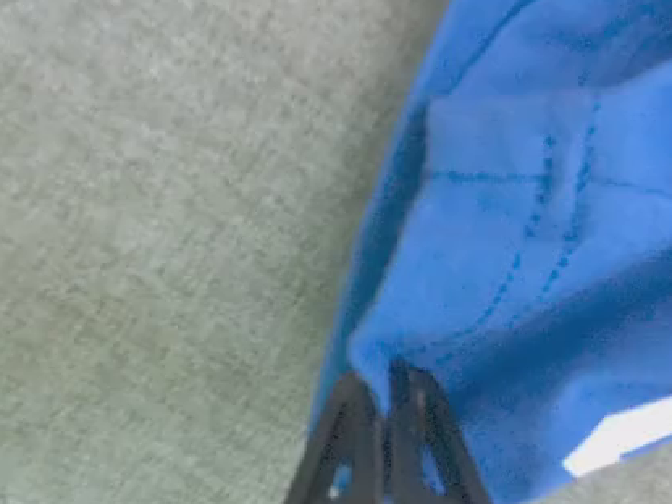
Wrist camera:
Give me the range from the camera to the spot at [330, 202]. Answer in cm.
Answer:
12.8cm
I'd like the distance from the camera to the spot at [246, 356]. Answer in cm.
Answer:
12.9cm
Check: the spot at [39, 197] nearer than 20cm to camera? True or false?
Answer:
true
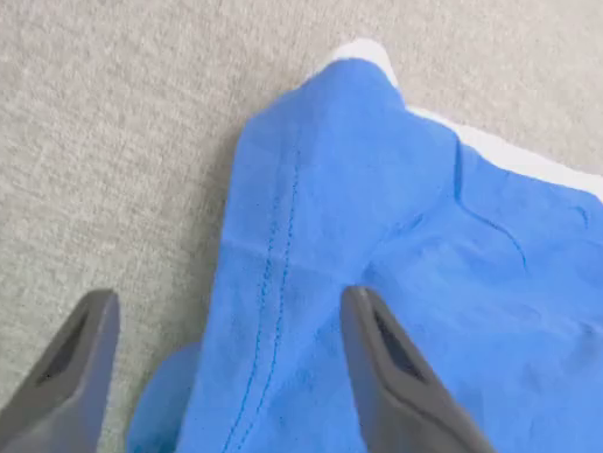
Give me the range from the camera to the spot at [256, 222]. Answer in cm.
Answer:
16.7cm
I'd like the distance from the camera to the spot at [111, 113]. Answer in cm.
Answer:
17.1cm
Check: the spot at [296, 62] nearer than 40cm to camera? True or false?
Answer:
true
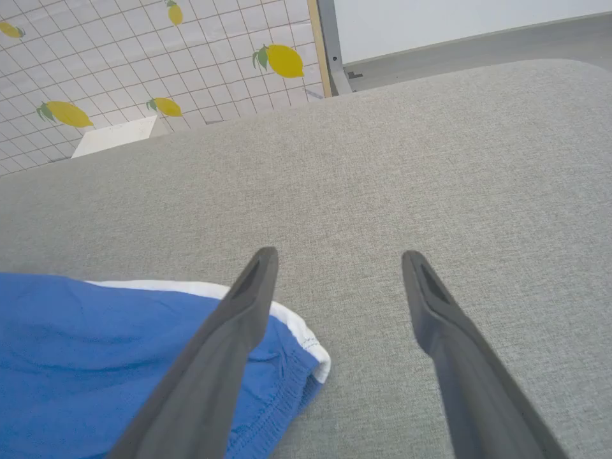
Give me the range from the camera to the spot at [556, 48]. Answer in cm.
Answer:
90.7cm
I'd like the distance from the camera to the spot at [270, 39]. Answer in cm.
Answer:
73.7cm
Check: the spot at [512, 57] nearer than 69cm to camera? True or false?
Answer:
false
